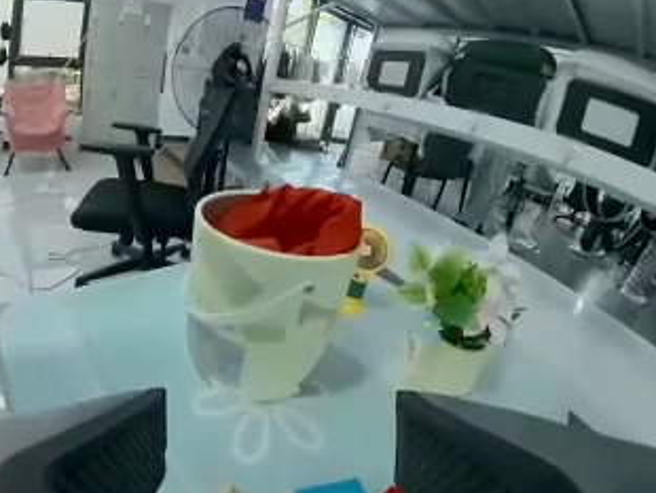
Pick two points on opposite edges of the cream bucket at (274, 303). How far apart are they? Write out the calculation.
True span ≈ 15.4 cm
Edge pixels: (192, 264), (329, 334)
Span in the image = √((329 − 192)² + (334 − 264)²) = 154 px
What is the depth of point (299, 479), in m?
0.254
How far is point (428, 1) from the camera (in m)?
0.921
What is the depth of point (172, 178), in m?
2.767
